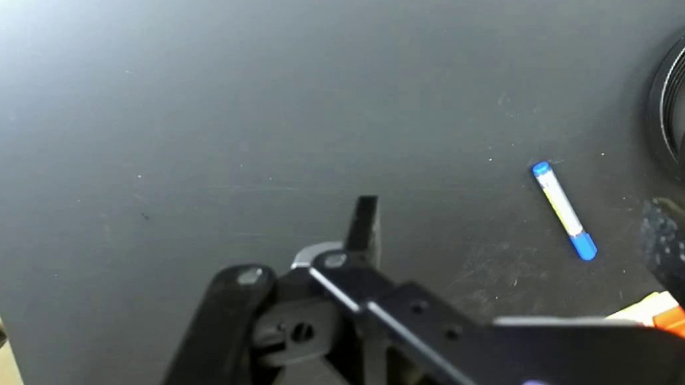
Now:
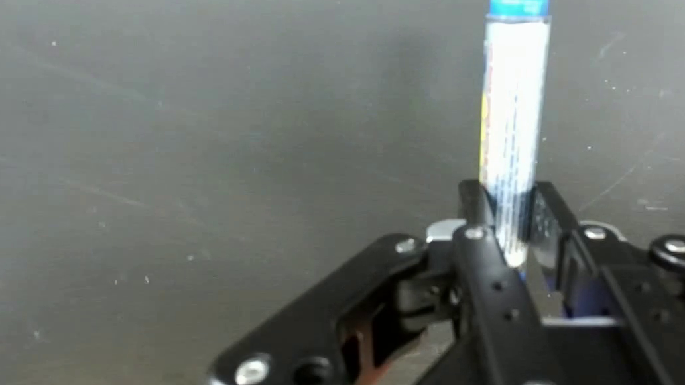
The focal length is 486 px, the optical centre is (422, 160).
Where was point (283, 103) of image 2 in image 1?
[369, 171]
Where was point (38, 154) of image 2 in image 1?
[272, 228]
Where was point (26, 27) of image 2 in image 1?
[258, 175]
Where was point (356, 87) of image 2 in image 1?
[398, 153]
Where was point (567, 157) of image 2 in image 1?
[504, 152]
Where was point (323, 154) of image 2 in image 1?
[393, 187]
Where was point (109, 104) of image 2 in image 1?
[297, 196]
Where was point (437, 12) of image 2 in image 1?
[421, 111]
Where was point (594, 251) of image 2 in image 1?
on the gripper
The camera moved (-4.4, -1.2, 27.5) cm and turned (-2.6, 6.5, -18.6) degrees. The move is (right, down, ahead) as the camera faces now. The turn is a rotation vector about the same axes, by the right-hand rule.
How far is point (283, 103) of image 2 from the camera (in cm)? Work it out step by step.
Match in image 1: (369, 171)
Lens distortion: small
Without the rotation = (369, 171) rotated by (2.6, -6.5, 18.6) degrees = (316, 122)
Parallax in x = 316 − 283 = 33 px
Pixels from centre = 316 − 422 = -106 px
Depth = (focal length × move right − pixels from centre × move ahead) ÷ parallax = (486 × (-4.4) − (-106) × 27.5) ÷ 33 = (-2138.4 − (-2915)) ÷ 33 = 776.6 ÷ 33 = 23.5 cm
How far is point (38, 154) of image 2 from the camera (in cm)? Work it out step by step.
Match in image 1: (272, 228)
Lens distortion: small
Without the rotation = (272, 228) rotated by (2.6, -6.5, 18.6) degrees = (200, 146)
Parallax in x = 200 − 38 = 162 px
Pixels from centre = 200 − 422 = -222 px
Depth = (focal length × move right − pixels from centre × move ahead) ÷ parallax = (486 × (-4.4) − (-222) × 27.5) ÷ 162 = (-2138.4 − (-6105)) ÷ 162 = 3966.6 ÷ 162 = 24.5 cm
